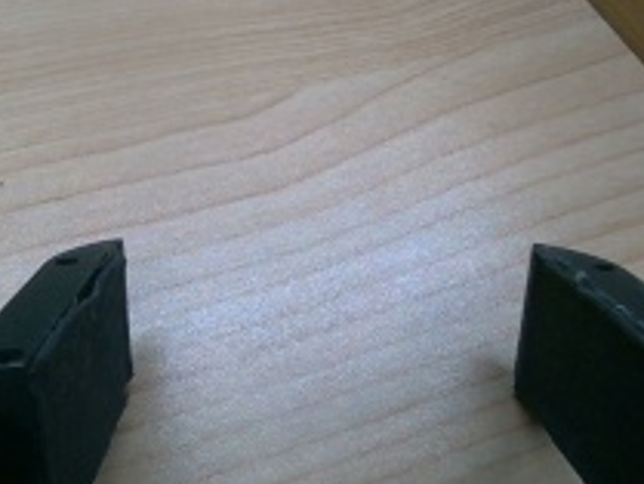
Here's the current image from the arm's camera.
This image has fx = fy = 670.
Prompt: At what distance from the camera does pixel x=180, y=445 appear?
A: 3.9 inches
B: 6.9 inches
C: 2.2 inches
Response: A: 3.9 inches

Prompt: Report the point-to-point distance between pixel x=201, y=180 and pixel x=78, y=94.
A: 0.6 inches
B: 5.7 inches
C: 1.3 inches
D: 2.7 inches
Response: C: 1.3 inches

Prompt: Estimate the distance from the camera to pixel x=93, y=94.
A: 5.2 inches
B: 2.8 inches
Response: A: 5.2 inches

Prompt: Camera distance of pixel x=78, y=94?
A: 5.2 inches
B: 9.0 inches
Response: A: 5.2 inches

Prompt: what is distance of pixel x=23, y=192 to the camera
A: 4.7 inches
B: 9.0 inches
Response: A: 4.7 inches

Prompt: Depth estimate for pixel x=331, y=131, please.
A: 5.2 inches
B: 8.8 inches
Response: A: 5.2 inches

